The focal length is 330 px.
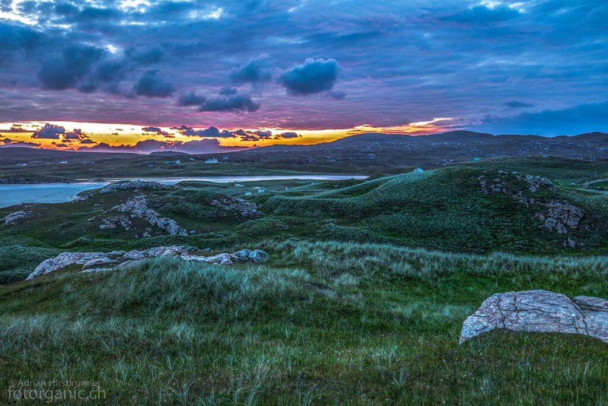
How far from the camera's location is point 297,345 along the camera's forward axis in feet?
25.3

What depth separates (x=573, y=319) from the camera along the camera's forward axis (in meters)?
8.01

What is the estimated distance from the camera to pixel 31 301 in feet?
41.1

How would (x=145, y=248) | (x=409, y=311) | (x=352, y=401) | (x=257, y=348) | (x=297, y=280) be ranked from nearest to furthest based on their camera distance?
(x=352, y=401) < (x=257, y=348) < (x=409, y=311) < (x=297, y=280) < (x=145, y=248)

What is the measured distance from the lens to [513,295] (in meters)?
9.76

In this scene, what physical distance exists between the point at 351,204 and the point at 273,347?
41.6 metres

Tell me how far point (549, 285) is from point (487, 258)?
5141mm

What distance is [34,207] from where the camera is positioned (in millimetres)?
52656

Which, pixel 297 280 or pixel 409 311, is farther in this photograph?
pixel 297 280

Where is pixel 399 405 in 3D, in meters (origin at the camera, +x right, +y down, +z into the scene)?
(1.27, 2.69, 4.36)

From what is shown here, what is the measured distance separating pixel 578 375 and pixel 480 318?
3634 mm

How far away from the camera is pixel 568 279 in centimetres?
1689

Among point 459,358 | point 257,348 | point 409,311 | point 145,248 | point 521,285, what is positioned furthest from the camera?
point 145,248

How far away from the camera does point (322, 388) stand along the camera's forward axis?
15.8 feet

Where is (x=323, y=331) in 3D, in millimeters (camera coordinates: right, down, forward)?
(543, 3607, 9195)

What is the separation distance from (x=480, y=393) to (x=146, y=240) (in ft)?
116

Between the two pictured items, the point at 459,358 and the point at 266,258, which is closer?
the point at 459,358

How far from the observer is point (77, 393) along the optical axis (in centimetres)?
476

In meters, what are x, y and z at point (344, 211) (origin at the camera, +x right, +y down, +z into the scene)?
(5.78, 1.18, 46.44)

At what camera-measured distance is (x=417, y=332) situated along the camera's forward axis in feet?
31.6

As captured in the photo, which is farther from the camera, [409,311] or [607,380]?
[409,311]

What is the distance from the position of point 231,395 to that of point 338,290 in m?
9.92

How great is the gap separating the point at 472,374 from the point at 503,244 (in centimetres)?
3201
